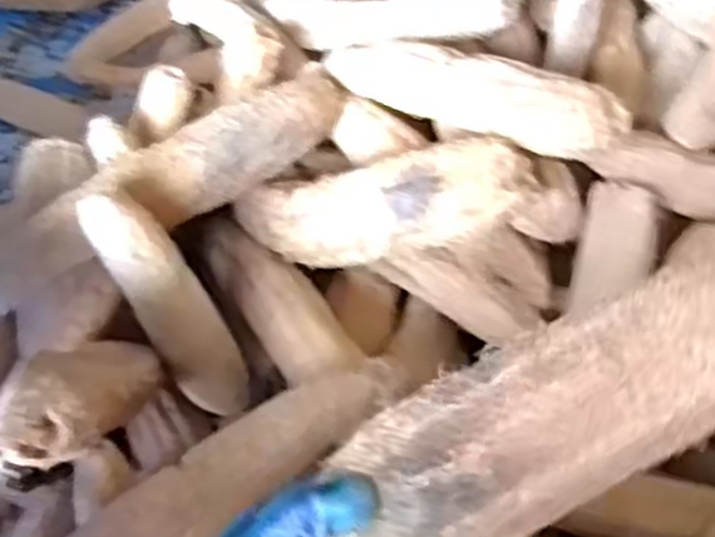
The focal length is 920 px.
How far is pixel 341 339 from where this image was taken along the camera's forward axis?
919 mm

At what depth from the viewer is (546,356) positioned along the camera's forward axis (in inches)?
15.94

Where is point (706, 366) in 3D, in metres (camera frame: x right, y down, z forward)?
(0.144, 0.039, 0.380)

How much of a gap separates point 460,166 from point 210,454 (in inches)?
12.99

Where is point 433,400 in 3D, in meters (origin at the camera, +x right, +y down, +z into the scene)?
(0.034, 0.056, 0.415)

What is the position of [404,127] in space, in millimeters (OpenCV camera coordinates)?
(54, -161, 1024)

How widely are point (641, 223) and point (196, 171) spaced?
0.44m

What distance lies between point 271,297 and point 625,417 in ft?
2.01

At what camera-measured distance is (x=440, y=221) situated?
86.4cm

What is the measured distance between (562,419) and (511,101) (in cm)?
52.8

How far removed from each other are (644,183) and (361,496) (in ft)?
1.92

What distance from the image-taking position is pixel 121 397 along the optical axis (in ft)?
2.67

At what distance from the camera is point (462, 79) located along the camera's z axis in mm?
925

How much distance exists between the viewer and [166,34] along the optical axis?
1541mm

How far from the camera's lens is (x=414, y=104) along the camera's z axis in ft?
3.26

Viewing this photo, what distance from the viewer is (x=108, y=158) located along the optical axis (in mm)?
959

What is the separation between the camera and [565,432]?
0.39 m

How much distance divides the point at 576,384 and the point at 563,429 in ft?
0.06
